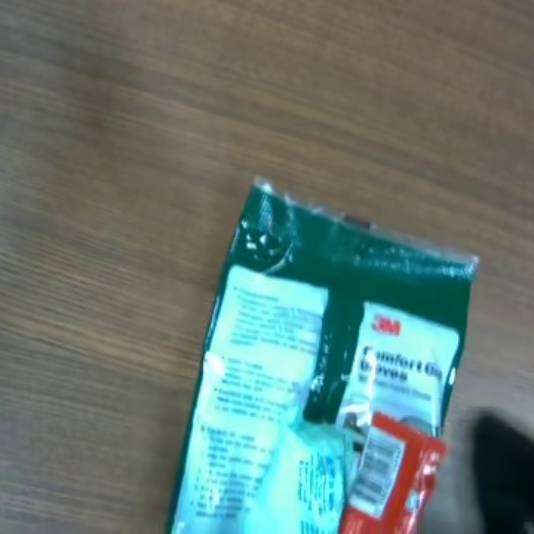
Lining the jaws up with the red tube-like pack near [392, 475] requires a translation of 6.8 centimetres right and 9.0 centimetres down.
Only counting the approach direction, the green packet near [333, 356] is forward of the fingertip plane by 12.3 centimetres.
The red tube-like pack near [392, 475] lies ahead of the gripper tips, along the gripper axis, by 6.8 centimetres.
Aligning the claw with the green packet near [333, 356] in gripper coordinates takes 5.2 centimetres right and 7.1 centimetres down.
